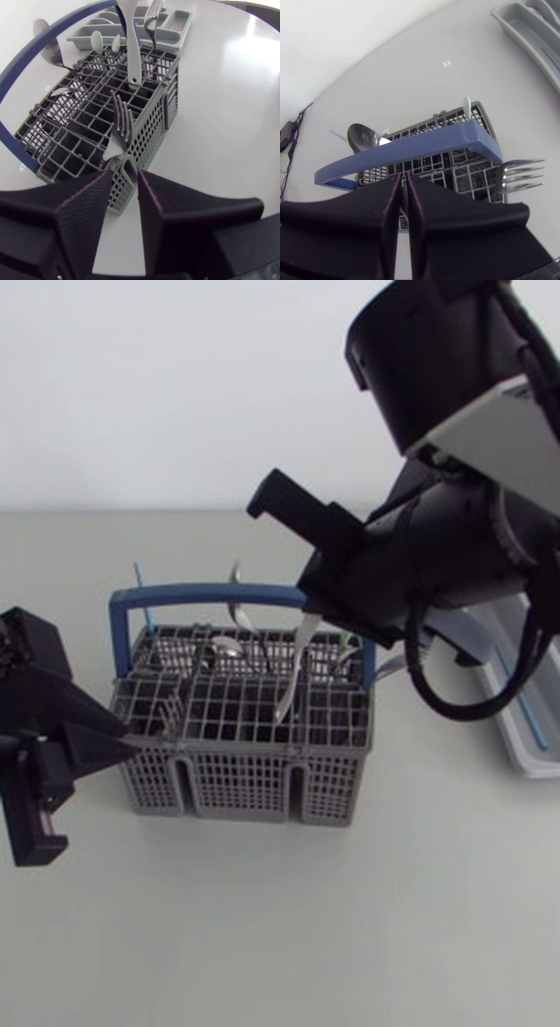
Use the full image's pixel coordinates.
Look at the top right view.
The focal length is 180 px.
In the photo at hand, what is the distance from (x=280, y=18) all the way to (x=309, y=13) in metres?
0.120

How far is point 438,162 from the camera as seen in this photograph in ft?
0.712

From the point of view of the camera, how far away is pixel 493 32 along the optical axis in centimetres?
36.6

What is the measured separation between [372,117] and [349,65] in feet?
1.135

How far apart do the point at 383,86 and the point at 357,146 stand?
39.7 cm

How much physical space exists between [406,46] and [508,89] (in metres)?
0.366

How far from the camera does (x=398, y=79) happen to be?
1.598ft

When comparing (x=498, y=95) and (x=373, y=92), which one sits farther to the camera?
(x=373, y=92)

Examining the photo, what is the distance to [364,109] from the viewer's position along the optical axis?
52.6 centimetres

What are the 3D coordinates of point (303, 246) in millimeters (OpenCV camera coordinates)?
(-30, 29, 33)

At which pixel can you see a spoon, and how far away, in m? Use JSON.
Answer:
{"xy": [362, 138], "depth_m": 0.163}

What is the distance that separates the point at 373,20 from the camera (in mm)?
506

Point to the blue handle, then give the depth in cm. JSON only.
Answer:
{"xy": [421, 151], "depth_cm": 12.4}

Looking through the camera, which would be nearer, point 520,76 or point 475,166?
point 475,166

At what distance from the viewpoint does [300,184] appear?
631mm

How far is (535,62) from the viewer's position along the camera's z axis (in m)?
0.284

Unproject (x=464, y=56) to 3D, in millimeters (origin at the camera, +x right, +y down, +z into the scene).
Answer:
(114, -204, 392)

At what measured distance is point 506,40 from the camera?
0.342 metres
